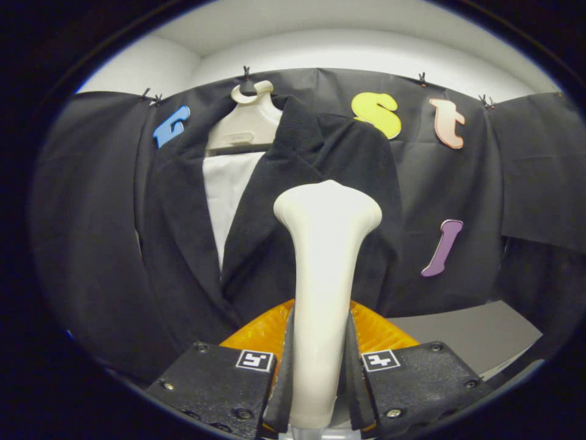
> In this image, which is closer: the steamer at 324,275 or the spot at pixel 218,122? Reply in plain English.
The steamer at 324,275.
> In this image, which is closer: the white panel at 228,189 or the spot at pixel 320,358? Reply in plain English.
The spot at pixel 320,358.
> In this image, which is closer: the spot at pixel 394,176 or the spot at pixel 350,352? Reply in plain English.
The spot at pixel 350,352.
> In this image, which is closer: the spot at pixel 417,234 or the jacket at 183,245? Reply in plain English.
The jacket at 183,245.
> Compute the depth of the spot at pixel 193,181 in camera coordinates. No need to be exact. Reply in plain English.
9 inches.
